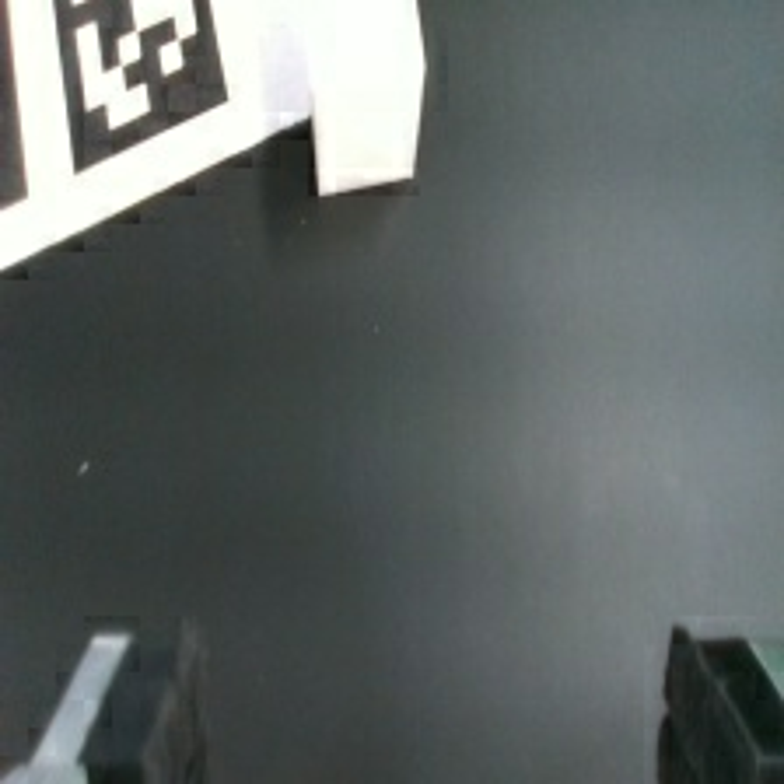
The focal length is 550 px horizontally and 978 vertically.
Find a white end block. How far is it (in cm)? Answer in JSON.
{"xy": [369, 124], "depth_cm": 15.6}
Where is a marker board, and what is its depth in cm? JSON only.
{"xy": [106, 106], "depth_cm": 17.4}
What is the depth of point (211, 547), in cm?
14.8
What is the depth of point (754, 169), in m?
0.18
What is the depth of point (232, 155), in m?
0.17
